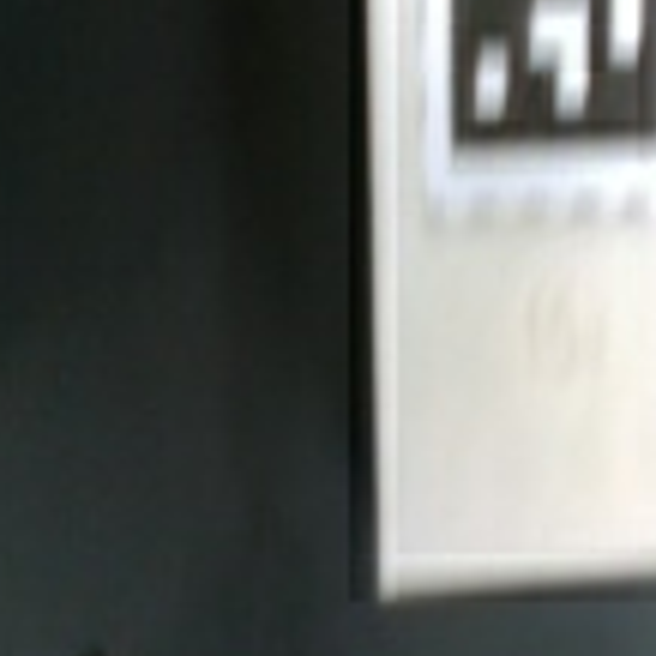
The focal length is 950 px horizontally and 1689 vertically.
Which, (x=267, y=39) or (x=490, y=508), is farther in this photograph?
(x=267, y=39)

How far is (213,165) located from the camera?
0.399 feet

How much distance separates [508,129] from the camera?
8.4cm

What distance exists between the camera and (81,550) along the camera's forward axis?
128mm

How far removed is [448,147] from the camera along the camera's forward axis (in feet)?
0.28

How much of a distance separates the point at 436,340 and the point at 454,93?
0.01 metres

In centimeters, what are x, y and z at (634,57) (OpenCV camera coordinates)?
(2.7, -1.4, 8.2)

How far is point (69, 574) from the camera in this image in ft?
0.42

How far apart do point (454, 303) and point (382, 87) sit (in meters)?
0.01

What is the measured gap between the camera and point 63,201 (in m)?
0.12

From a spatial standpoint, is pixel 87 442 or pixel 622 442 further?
pixel 87 442

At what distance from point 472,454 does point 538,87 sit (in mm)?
20

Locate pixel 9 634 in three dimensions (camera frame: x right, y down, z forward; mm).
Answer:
(-40, 22, 130)

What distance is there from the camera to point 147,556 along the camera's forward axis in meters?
0.13

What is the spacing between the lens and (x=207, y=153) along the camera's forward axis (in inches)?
4.79

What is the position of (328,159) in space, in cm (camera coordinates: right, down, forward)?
(0.0, -1.2, 12.0)

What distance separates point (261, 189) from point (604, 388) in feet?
0.17

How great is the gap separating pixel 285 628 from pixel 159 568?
0.02 metres

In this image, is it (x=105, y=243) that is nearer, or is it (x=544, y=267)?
(x=544, y=267)

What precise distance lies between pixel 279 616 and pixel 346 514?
0.45 inches

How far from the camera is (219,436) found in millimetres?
125
